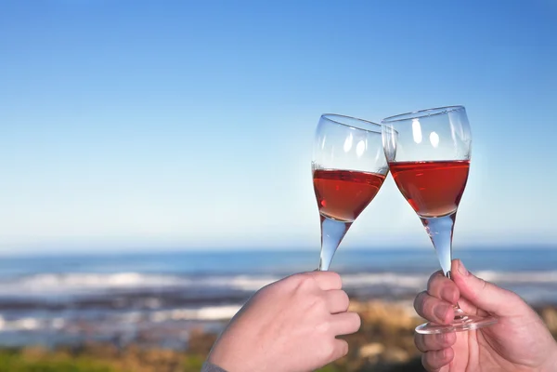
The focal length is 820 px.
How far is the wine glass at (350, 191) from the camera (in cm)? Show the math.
Edges: (327, 113), (327, 269)
True span ≈ 12.3 cm
Span in the image = 269 − 113 = 156 px
Distance = focal length × true span ÷ span in the image = 820 × 12.3 ÷ 156 = 64.7 cm
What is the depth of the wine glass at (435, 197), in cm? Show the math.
Edges: (423, 110), (454, 330)
True span ≈ 17.2 cm
Span in the image = √((454 − 423)² + (330 − 110)²) = 222 px
Distance = focal length × true span ÷ span in the image = 820 × 17.2 ÷ 222 = 63.5 cm
